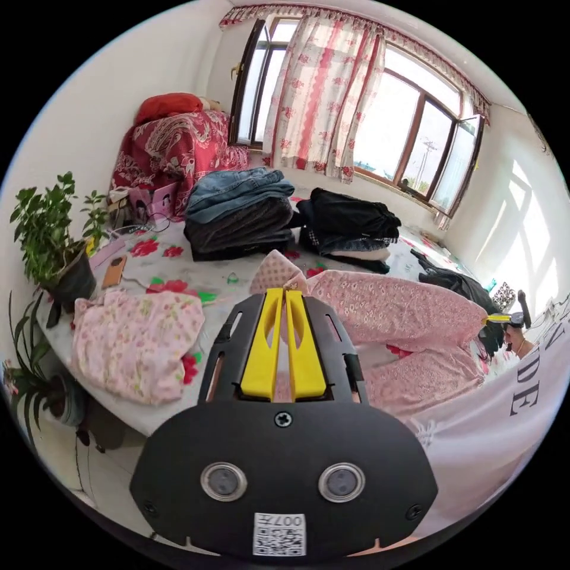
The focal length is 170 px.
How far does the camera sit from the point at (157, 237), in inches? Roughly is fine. 27 in
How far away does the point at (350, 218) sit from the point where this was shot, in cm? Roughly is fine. 62 cm
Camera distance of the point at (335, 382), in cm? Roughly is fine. 6 cm
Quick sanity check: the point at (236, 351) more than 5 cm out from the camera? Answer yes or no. Yes
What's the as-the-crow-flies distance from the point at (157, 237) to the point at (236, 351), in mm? 965 mm
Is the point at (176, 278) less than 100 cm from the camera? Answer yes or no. Yes
